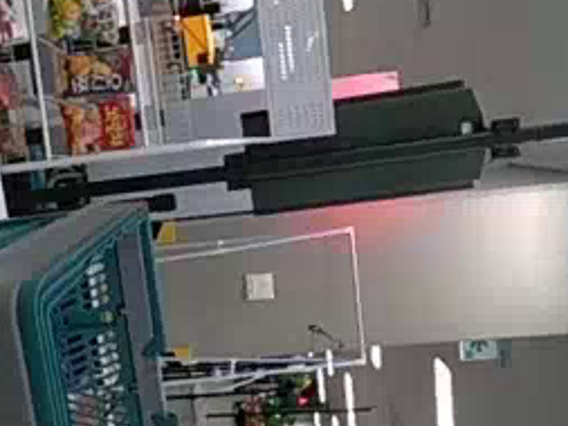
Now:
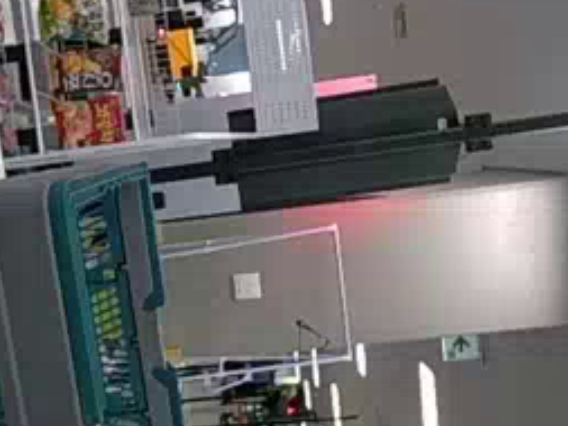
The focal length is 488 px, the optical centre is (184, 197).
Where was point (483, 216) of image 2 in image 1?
[509, 221]
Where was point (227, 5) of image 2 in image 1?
out of view
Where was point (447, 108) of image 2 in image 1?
[473, 112]
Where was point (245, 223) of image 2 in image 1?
[259, 224]
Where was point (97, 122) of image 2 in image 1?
[106, 125]
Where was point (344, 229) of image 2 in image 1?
[360, 232]
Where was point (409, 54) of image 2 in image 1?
[432, 45]
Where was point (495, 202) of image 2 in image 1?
[522, 207]
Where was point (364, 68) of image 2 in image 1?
[386, 62]
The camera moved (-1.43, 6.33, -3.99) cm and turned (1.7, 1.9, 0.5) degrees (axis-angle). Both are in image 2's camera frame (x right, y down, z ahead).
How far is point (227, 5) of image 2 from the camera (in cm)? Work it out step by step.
In image 1: out of view, so can't triangulate
Estimated depth ≈ 822.0 cm
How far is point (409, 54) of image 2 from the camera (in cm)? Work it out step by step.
In image 1: (432, 45)
Lens distortion: small
With the camera's turn undone = (432, 45) rotated by (-1.7, -1.9, -0.5) degrees = (409, 61)
Parallax in y = 61 - 54 = 7 px, too small to triangulate
Estimated depth ≈ 381.6 cm
